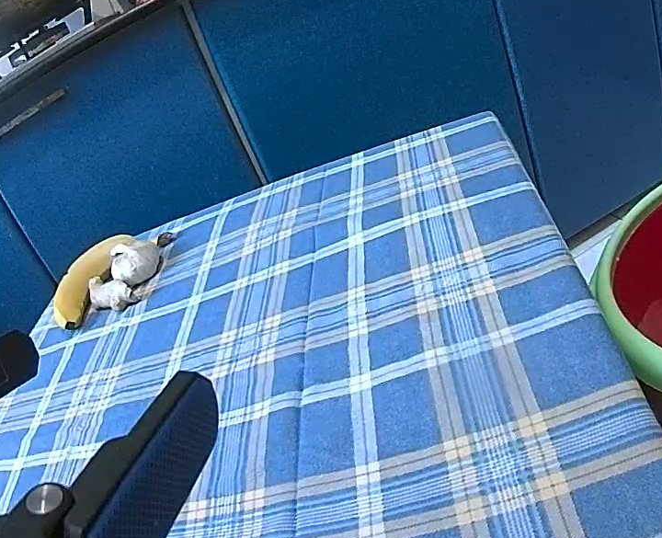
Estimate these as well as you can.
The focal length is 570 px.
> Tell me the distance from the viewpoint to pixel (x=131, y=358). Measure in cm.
45.8 cm.
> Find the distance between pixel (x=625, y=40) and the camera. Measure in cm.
93.9 cm.
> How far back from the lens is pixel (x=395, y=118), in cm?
88.3 cm.
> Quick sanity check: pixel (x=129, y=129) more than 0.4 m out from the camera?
Yes.
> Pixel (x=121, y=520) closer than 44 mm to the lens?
No.
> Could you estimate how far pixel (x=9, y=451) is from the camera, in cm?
42.2 cm.
